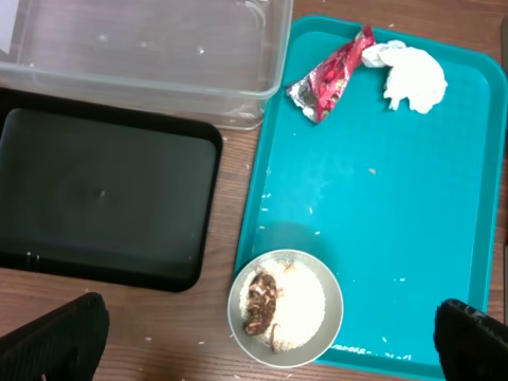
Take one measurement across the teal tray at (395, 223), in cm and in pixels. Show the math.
Real size ~ 30.6 cm
Edges: (251, 176), (495, 223)
Size in the image = sqrt((495 - 251)**2 + (223 - 176)**2) = 248 px
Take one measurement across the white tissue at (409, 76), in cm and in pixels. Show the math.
Real size ~ 9.6 cm
Edges: (389, 42), (429, 110)
Size in the image = sqrt((429 - 389)**2 + (110 - 42)**2) = 79 px
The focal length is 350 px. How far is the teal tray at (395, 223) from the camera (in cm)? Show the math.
Distance = focal length * real size / size in the image = 350 * 30.6 / 248 = 43.2 cm
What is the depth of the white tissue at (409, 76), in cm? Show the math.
Distance = focal length * real size / size in the image = 350 * 9.6 / 79 = 42.5 cm
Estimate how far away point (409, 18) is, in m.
0.460
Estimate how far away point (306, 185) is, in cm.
41.6
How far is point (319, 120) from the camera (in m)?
0.415
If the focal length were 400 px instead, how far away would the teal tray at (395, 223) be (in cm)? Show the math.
Distance = focal length * real size / size in the image = 400 * 30.6 / 248 = 49.4 cm
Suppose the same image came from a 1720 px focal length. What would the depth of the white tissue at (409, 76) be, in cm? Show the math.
Distance = focal length * real size / size in the image = 1720 * 9.6 / 79 = 209.0 cm
